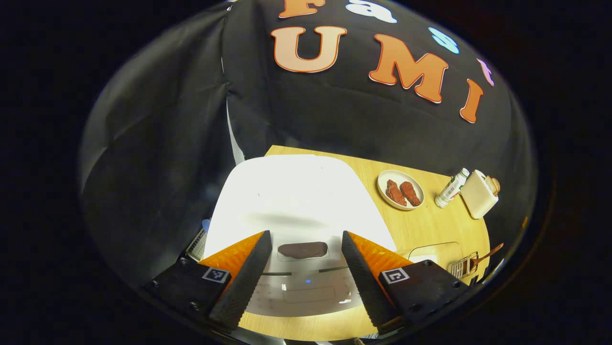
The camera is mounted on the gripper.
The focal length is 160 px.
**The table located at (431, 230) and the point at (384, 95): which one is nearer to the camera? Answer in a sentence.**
Weighing the table located at (431, 230) against the point at (384, 95) for camera distance, the nearer is the table located at (431, 230).

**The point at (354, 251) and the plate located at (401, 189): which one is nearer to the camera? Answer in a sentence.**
Weighing the point at (354, 251) against the plate located at (401, 189) for camera distance, the nearer is the point at (354, 251).

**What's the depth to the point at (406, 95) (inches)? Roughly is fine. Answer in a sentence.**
The camera is separated from the point at (406, 95) by 17 in.

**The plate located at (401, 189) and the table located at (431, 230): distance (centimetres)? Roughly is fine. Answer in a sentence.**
The real-world distance between the plate located at (401, 189) and the table located at (431, 230) is approximately 21 cm.

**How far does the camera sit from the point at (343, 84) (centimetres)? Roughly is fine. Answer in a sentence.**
The point at (343, 84) sits 49 cm from the camera.

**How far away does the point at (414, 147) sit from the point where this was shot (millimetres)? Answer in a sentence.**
The point at (414, 147) sits 593 mm from the camera.

